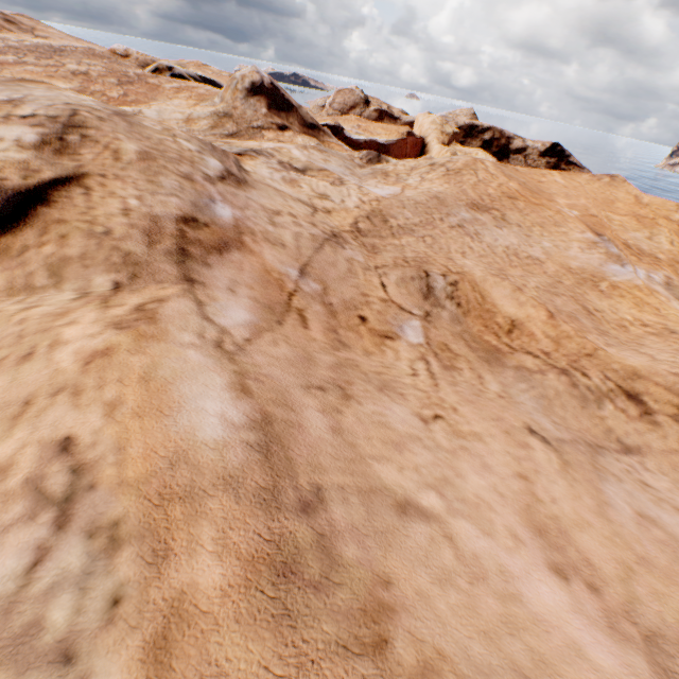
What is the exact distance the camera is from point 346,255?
640 centimetres

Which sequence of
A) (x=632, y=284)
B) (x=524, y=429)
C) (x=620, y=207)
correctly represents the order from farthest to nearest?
1. (x=620, y=207)
2. (x=632, y=284)
3. (x=524, y=429)

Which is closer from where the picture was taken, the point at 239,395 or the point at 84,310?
the point at 239,395

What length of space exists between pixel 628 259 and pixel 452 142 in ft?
136

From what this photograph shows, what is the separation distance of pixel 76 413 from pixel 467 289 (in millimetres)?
6509

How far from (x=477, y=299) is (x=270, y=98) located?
59.6 ft

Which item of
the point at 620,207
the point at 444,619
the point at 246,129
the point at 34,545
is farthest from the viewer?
the point at 246,129

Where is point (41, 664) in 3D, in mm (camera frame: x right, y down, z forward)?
(-1076, 1176, 1228)

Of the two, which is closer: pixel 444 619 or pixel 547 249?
pixel 444 619

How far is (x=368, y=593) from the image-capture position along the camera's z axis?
148 centimetres

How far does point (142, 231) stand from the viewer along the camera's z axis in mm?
3941

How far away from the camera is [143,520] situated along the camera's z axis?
1.68 metres

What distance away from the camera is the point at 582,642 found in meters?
1.66

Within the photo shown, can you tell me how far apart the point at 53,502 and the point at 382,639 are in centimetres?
169

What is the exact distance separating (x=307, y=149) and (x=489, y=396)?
1107 cm

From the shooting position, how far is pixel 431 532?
6.40ft

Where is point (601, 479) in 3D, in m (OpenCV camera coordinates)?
(2.69, 1.44, 3.49)

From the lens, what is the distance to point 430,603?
1550 millimetres

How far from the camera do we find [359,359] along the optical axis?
4305 millimetres

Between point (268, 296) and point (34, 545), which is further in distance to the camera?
point (268, 296)

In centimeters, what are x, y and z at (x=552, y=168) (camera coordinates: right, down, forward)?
(3074, -2476, 4906)

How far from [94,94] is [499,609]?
24114 millimetres

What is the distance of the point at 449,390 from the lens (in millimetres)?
4305
